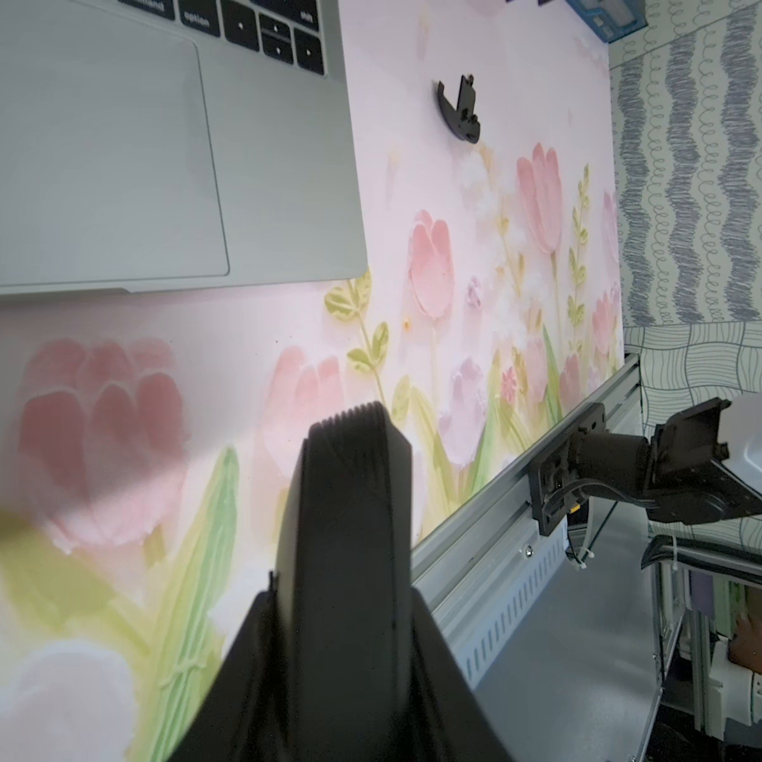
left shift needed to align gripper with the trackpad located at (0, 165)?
Yes.
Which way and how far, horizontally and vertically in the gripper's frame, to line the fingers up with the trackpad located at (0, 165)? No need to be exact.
10 cm to the left and 8 cm up.
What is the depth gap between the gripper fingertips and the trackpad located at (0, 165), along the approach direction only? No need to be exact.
Around 8 cm.
